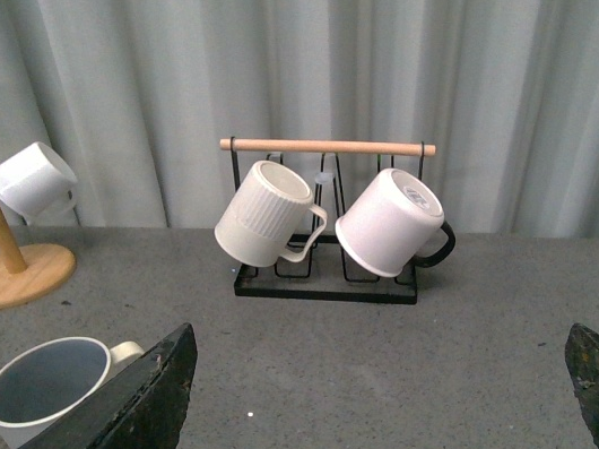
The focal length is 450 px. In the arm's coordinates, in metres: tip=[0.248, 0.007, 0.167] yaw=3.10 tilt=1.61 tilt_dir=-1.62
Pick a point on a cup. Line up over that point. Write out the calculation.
Cup: at (44, 387)
Spot straight below the gripper: below the picture
Gap right in the picture: about -0.246 m
Gap up in the picture: about 0.180 m
Picture right, in the arm's axes = (cos(yaw), sin(yaw)) = (cos(3.10), sin(3.10)) = (-0.999, 0.042)
Picture up, in the arm's axes = (-sin(yaw), cos(yaw)) = (-0.042, -0.999)
Move = gap right * picture right + gap up * picture up = -0.246 * (-0.999, 0.042) + 0.180 * (-0.042, -0.999) = (0.238, -0.190) m
Target = tip + move = (0.248, 0.007) + (0.238, -0.190) = (0.486, -0.183) m
Length of the move = sqrt(0.238^2 + (-0.190)^2) = 0.305 m
Lined up before moving (within 0.02 m)? 0.305 >= 0.02, so no
